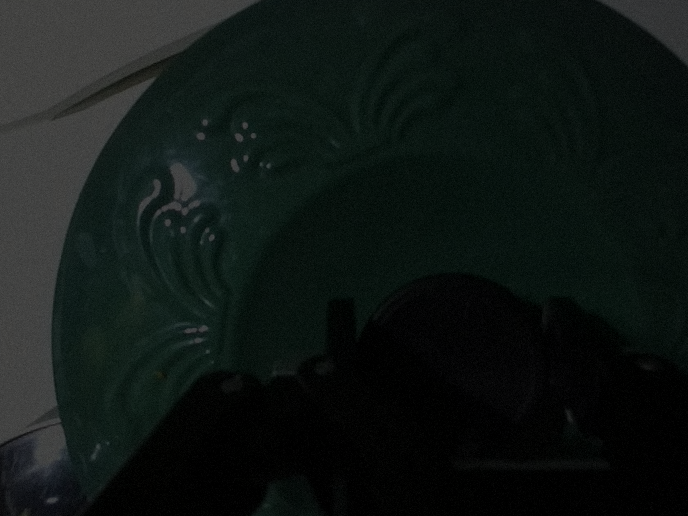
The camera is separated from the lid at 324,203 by 165 millimeters.
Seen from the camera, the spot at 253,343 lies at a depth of 167 millimeters.
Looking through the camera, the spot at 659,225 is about 166 millimeters away.
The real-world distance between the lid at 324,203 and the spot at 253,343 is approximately 44 millimeters.
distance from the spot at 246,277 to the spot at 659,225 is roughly 115 millimeters
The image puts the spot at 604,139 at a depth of 165 millimeters.
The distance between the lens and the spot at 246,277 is 166 millimeters.
